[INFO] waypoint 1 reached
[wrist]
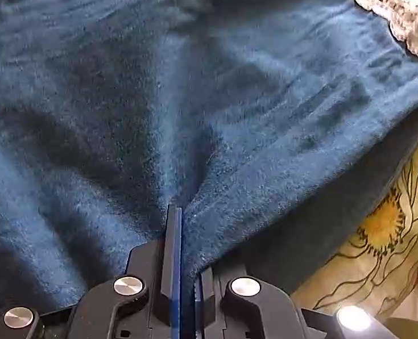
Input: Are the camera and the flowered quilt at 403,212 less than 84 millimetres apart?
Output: Nope.
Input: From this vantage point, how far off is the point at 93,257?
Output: Around 103 millimetres.
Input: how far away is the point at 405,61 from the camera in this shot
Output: Somewhere near 201 millimetres.
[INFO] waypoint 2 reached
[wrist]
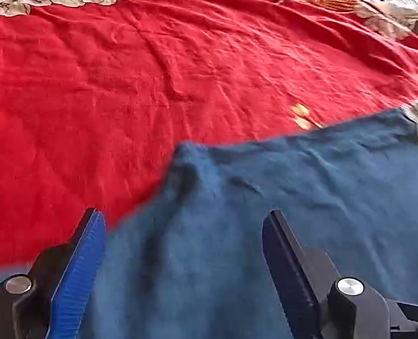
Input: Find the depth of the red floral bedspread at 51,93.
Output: Its depth is about 228 millimetres.
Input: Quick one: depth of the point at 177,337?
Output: Close to 138 millimetres.
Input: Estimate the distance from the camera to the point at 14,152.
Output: That's 188 millimetres.
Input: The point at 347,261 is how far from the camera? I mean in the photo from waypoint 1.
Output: I'd estimate 142 millimetres.
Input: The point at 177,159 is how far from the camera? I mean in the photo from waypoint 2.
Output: It's roughly 200 millimetres from the lens.
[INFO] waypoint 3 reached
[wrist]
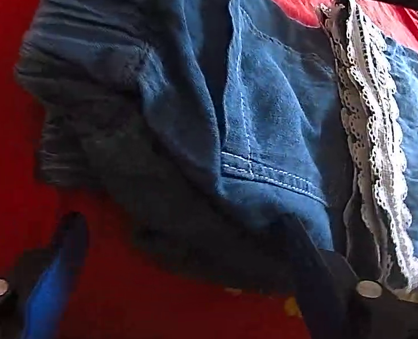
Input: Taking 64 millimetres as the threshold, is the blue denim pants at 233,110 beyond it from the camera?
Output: Yep.
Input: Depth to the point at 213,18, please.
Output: 139 millimetres.
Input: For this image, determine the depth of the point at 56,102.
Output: It's 101 millimetres away.
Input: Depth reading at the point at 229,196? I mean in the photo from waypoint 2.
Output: 191 millimetres from the camera.
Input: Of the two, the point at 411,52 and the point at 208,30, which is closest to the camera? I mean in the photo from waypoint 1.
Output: It's the point at 208,30.
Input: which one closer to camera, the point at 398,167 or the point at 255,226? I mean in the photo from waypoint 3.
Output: The point at 255,226 is closest.
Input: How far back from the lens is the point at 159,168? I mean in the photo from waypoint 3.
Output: Estimated at 110 millimetres.
